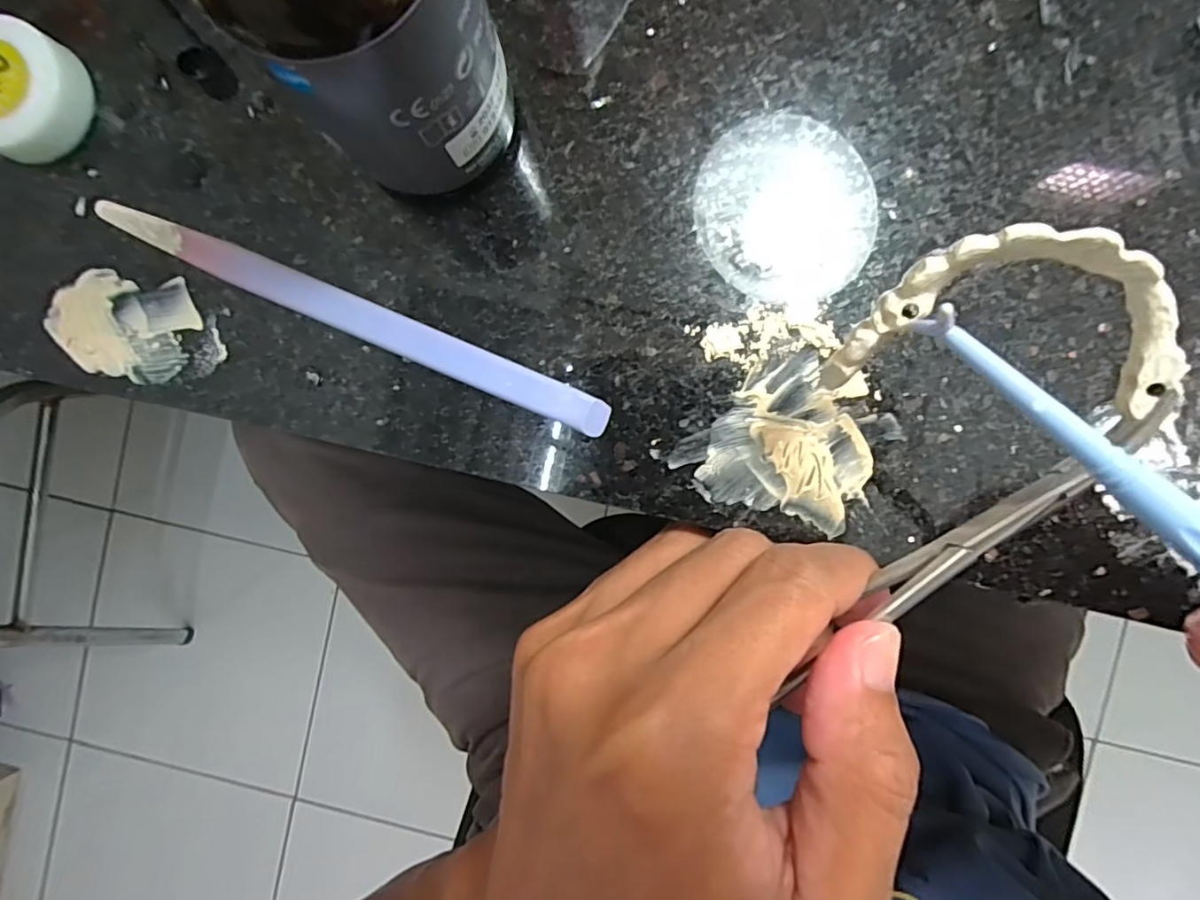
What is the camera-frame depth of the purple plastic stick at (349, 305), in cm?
14.8
